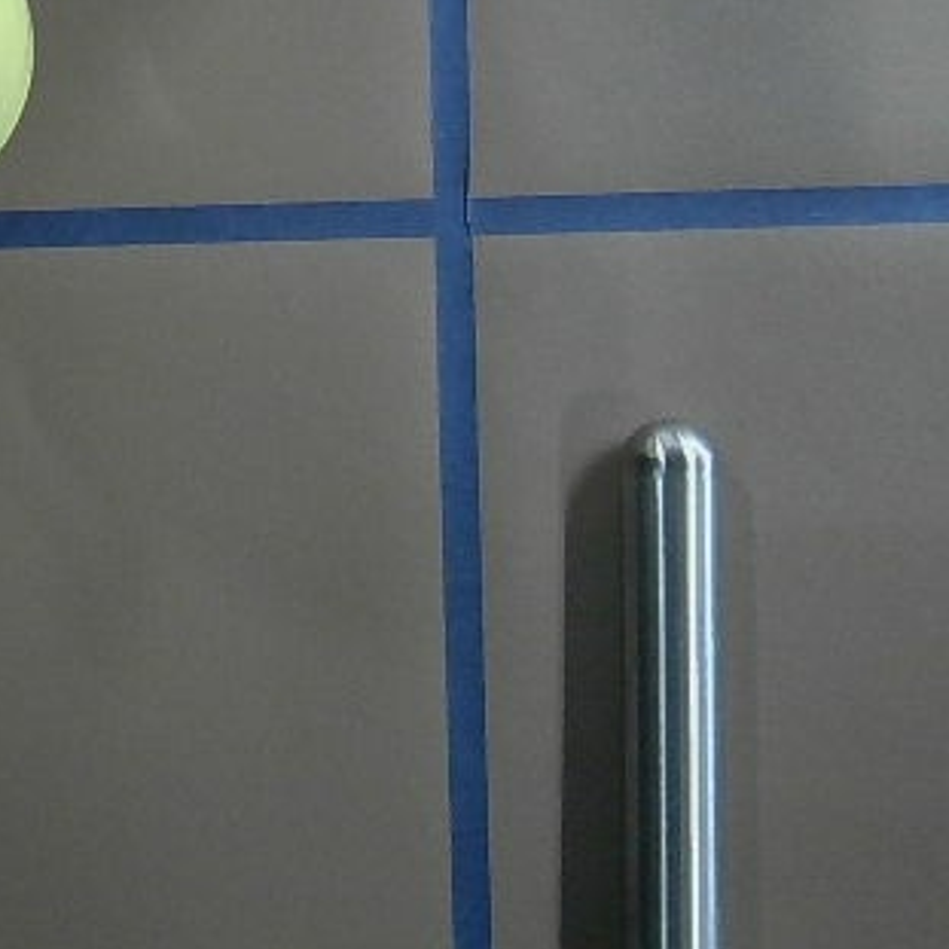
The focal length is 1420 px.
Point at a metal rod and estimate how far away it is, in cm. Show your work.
Position in the image: (672, 474)
Edge pixels: (637, 735), (719, 735)
Size in the image = 719 − 637 = 82 px
True size ≈ 2.0 cm
Distance from the camera = focal length × true size ÷ size in the image = 1420 × 2.0 ÷ 82 = 34.6 cm
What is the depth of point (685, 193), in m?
0.362
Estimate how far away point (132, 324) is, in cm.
36.7
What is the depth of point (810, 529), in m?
0.360
